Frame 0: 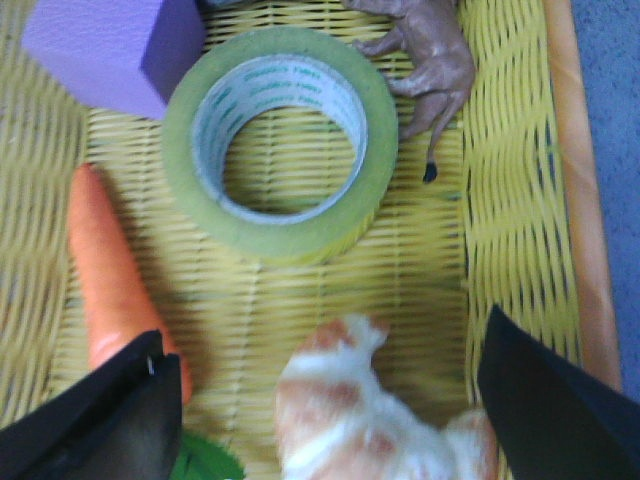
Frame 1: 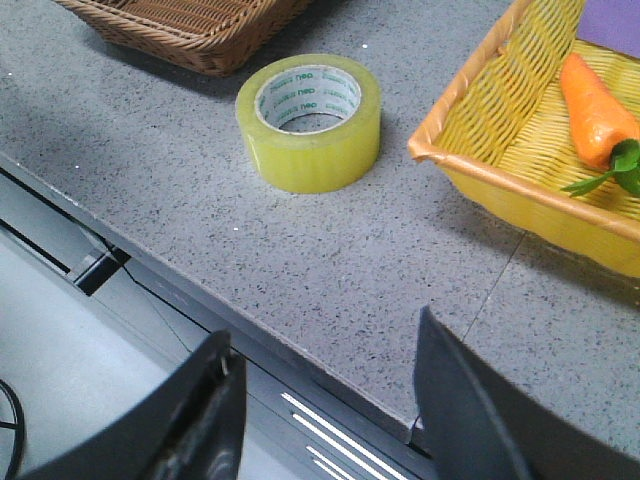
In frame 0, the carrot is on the left.
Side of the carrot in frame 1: right.
